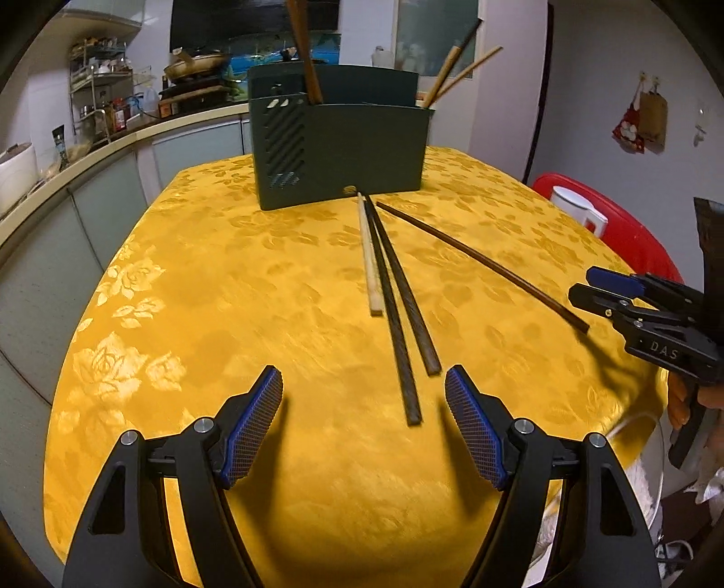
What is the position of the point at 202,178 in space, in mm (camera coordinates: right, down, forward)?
(-274, -210, 392)

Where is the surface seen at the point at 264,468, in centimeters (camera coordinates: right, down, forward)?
(-4.4, 7.6, 10.5)

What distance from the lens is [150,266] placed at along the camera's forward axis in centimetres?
21.0

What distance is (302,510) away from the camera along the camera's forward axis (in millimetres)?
92

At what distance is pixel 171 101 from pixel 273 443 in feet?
4.127

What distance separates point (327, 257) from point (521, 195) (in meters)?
0.378

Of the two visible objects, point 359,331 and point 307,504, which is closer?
point 307,504

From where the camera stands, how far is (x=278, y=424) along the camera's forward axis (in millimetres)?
122

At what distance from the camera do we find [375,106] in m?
0.250

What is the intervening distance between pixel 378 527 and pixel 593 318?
236 mm

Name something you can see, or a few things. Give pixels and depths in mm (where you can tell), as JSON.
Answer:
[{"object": "dark green utensil holder", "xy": [340, 154], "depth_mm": 277}, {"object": "kitchen counter", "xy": [93, 158]}, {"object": "brown chopstick", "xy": [485, 261], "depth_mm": 230}, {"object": "yellow table", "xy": [204, 281], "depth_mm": 197}]

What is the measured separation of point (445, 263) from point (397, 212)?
0.305 ft

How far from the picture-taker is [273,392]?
0.351 ft

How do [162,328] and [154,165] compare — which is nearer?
[162,328]

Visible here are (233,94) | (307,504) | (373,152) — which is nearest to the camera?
(307,504)

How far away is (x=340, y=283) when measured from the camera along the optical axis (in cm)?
20.1

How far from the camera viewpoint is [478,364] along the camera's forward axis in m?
0.152

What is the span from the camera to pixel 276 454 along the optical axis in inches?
4.34
